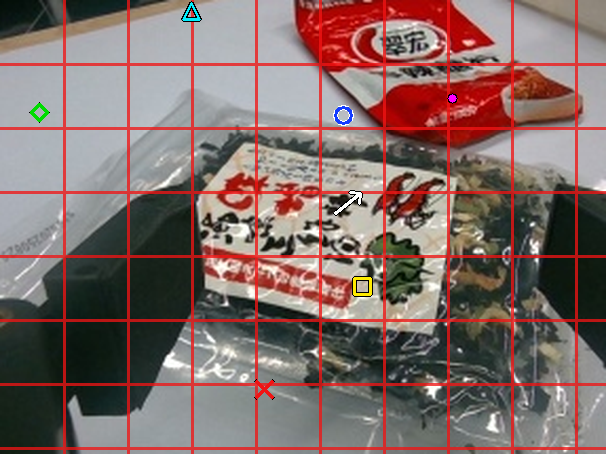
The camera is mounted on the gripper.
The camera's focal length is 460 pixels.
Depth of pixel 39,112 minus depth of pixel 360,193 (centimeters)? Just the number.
9.6
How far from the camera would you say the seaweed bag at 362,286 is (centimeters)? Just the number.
18.7
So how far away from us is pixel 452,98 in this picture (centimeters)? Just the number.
28.4
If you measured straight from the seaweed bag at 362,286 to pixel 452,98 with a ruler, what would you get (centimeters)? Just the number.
16.0
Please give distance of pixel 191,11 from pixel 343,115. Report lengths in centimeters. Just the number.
22.1
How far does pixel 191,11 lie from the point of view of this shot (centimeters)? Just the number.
44.0
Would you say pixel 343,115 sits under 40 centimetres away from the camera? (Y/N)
Y.
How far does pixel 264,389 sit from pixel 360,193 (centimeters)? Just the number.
10.4
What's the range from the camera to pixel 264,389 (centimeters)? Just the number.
17.1
